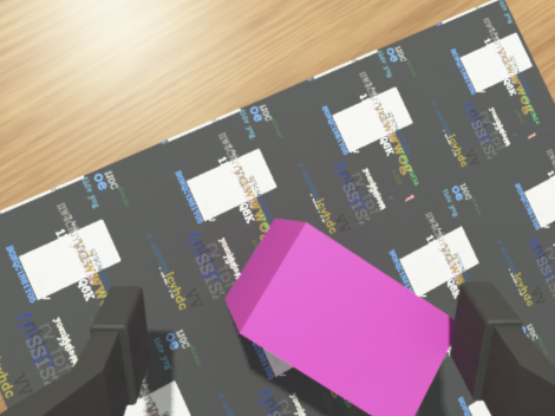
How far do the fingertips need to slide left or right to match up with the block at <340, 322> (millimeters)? 11 millimeters to the right.
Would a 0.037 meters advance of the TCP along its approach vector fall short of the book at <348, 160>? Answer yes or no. Yes.
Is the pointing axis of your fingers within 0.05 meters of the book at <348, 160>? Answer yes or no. Yes.
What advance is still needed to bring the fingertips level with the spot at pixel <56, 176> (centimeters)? 6.7 centimeters in the pointing direction.
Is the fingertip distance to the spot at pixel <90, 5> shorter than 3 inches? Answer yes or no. No.
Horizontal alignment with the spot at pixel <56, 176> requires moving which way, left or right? For the spot at pixel <56, 176>, it's left.
